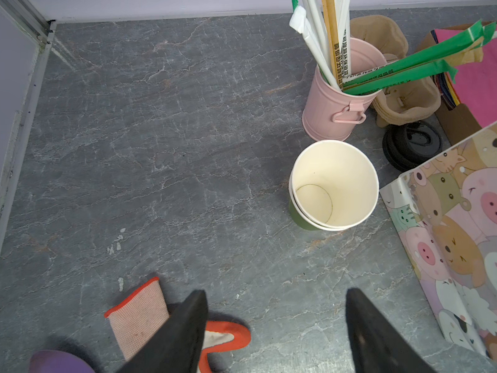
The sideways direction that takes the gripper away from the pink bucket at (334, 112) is left.
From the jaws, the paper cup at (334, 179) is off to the right as seen in the photo.
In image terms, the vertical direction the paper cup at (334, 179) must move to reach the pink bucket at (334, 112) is up.
